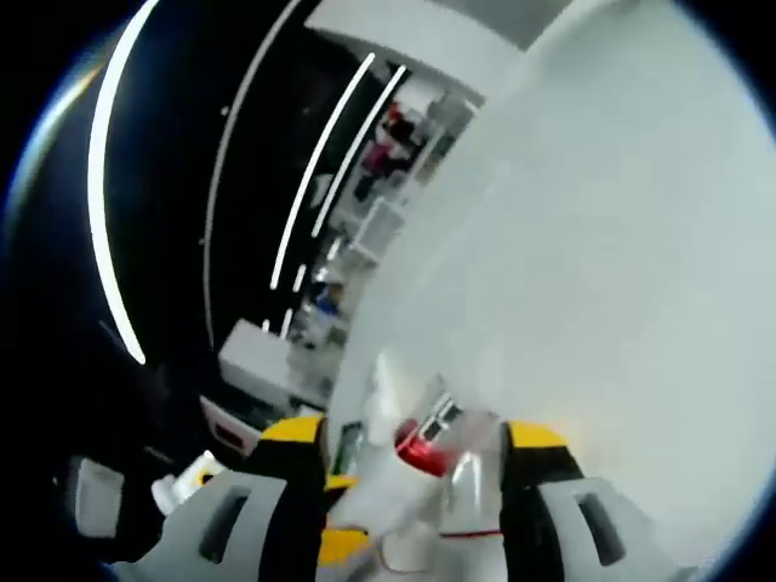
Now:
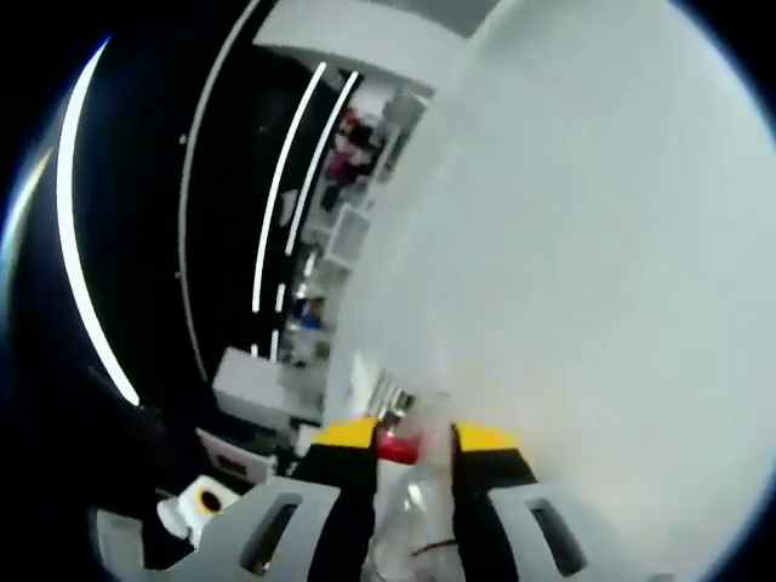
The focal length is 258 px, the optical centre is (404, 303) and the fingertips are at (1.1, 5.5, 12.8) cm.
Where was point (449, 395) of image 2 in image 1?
[474, 394]
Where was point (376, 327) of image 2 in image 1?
[400, 323]
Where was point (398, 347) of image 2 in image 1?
[420, 345]
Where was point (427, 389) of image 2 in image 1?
[453, 387]
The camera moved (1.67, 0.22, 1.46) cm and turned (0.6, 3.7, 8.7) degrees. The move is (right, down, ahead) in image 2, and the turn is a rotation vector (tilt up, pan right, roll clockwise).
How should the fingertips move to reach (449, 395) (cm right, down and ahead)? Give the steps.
In image 1: (474, 394)
Lens distortion: too large to triangulate
Depth by eye ≈ 13.9 cm
Right of the camera ≈ 2.6 cm
Down from the camera ≈ 5.3 cm
Offset = (right, down, depth) - fingertips = (2.6, 5.3, 13.9) - (1.1, 5.5, 12.8) = (1.5, -0.2, 1.1) cm
Between the fingers? maybe
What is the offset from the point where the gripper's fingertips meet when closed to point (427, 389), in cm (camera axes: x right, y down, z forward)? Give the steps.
In image 1: (453, 387)
Lens distortion: too large to triangulate
Depth by eye ≈ 16.5 cm
Right of the camera ≈ 1.5 cm
Down from the camera ≈ 5.8 cm
Offset = (right, down, depth) - fingertips = (1.5, 5.8, 16.5) - (1.1, 5.5, 12.8) = (0.4, 0.3, 3.7) cm
Between the fingers? no
